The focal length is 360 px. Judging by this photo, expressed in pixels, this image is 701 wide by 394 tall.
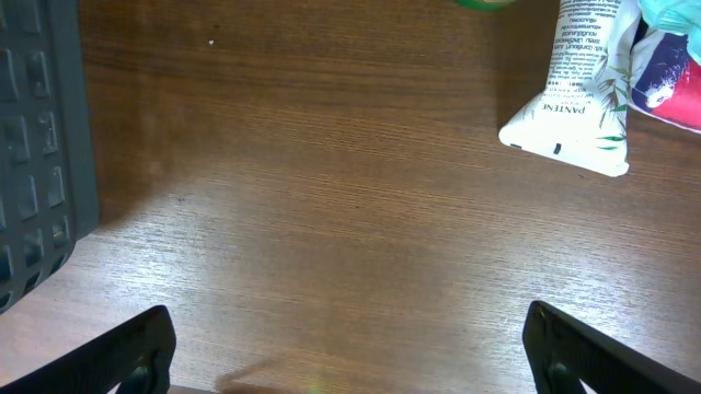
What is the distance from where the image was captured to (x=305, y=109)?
0.259 meters

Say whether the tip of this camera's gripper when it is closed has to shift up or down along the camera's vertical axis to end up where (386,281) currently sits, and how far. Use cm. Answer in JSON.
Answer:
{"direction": "down", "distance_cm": 3.7}

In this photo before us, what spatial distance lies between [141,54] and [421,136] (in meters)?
0.212

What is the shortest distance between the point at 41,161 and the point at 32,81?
4.9cm

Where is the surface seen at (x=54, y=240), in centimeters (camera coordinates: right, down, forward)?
(-20.6, 2.9, 24.3)

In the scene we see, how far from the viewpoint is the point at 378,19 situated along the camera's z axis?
0.236m

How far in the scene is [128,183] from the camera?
0.292 metres

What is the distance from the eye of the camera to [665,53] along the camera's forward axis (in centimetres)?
18.5

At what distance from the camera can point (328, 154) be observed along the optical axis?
269 mm

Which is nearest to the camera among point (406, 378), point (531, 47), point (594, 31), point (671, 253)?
point (594, 31)

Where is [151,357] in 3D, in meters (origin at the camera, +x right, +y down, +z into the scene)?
(-0.050, 0.040, 0.088)

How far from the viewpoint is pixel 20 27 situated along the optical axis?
20.0 cm

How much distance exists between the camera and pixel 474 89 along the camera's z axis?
24.4 cm

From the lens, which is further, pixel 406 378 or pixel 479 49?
pixel 406 378

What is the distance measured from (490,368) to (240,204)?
26.2 cm

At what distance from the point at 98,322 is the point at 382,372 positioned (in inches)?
10.99

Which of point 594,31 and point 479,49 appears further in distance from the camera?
point 479,49

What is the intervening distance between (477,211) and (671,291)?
169 mm

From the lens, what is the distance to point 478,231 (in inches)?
10.90

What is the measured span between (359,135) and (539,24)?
0.137 meters

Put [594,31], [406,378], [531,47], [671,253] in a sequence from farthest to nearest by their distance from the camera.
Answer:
[406,378] → [671,253] → [531,47] → [594,31]

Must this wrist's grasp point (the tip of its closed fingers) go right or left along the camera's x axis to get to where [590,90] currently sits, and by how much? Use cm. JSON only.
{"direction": "right", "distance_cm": 13.1}

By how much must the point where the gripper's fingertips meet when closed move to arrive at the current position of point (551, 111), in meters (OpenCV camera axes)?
(0.117, -0.084, 0.109)

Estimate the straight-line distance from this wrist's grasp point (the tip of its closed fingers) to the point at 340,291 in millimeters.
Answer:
216

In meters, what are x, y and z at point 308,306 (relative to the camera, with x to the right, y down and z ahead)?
(-0.038, 0.096, 0.314)

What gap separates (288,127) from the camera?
0.868ft
